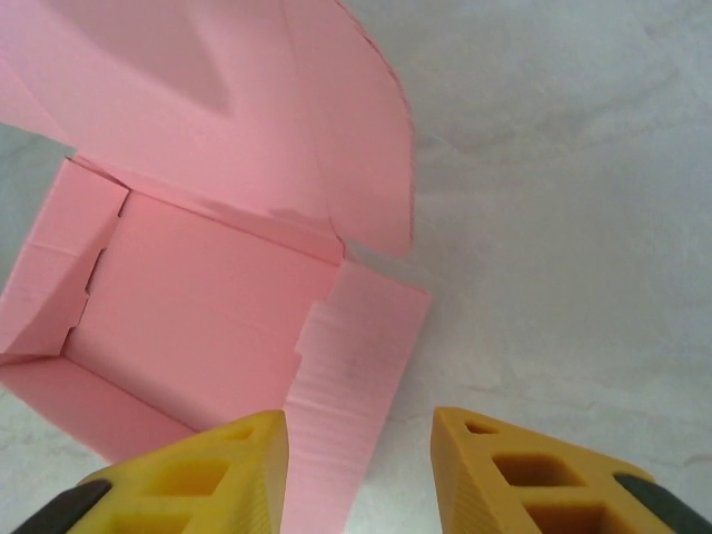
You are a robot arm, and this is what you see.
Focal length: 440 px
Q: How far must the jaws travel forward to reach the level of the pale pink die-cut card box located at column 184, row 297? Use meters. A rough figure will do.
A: Approximately 0.13 meters
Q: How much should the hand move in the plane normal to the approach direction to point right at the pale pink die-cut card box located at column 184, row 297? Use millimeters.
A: Left: 88 millimeters, then down: 41 millimeters
